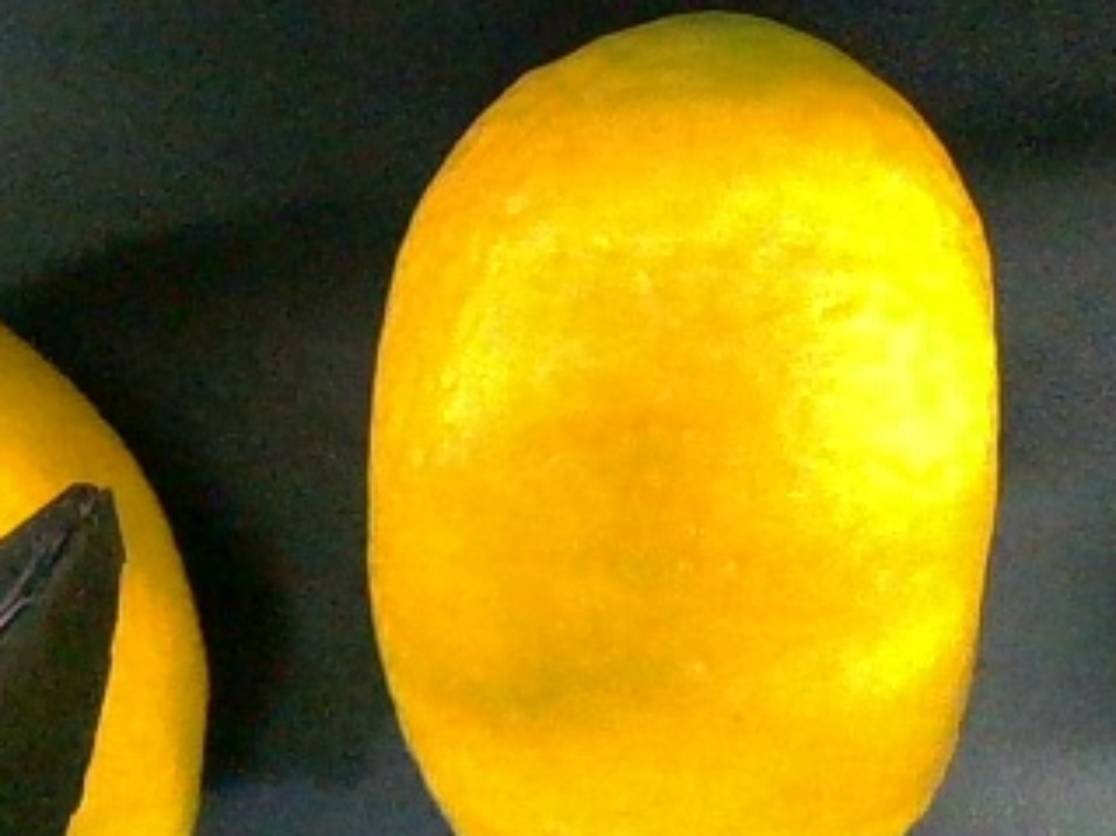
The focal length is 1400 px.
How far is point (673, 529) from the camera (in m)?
0.10
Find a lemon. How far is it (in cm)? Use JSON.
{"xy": [683, 431], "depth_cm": 10.1}
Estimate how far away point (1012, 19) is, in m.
0.15
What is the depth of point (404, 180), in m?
0.16
